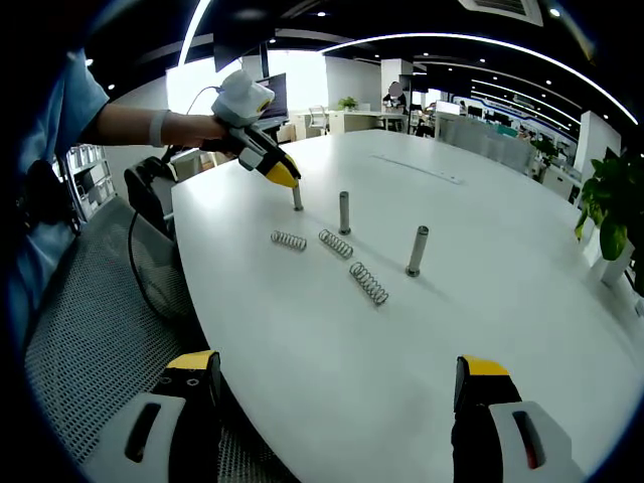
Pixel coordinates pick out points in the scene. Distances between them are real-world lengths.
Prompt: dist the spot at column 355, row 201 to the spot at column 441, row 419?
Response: around 34.1 cm

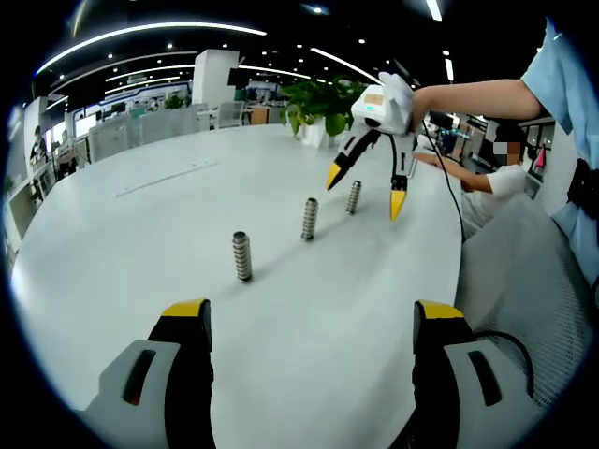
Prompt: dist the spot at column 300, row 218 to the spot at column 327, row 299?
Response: around 14.7 cm

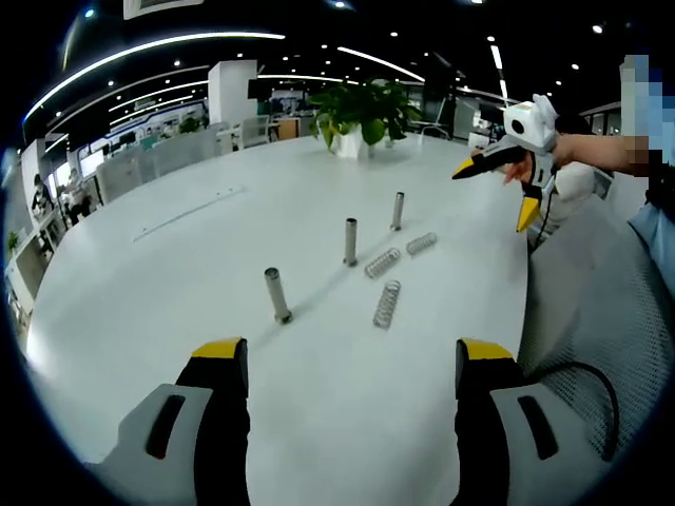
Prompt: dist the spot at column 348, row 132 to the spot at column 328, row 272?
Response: around 57.9 cm

